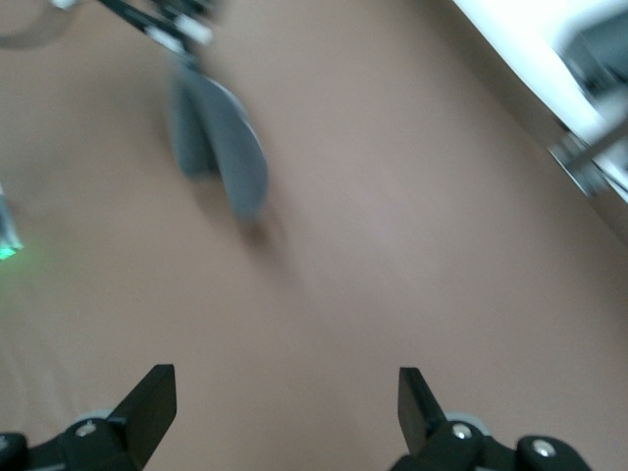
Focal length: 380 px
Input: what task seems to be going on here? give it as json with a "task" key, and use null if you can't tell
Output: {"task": null}
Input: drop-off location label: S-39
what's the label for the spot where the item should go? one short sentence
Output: it should go to the spot labelled S-39.
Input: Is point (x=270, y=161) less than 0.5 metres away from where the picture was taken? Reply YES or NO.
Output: NO
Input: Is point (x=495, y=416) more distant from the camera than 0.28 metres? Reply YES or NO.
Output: YES
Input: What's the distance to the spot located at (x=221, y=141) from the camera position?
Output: Approx. 0.549 metres
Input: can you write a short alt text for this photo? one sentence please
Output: a blurry view of two black fingertips over a plain tan surface, with a dark grey paddle-shaped object near the top.
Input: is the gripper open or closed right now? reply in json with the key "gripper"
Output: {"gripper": "open"}
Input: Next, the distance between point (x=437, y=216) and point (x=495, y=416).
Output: Approx. 0.310 metres
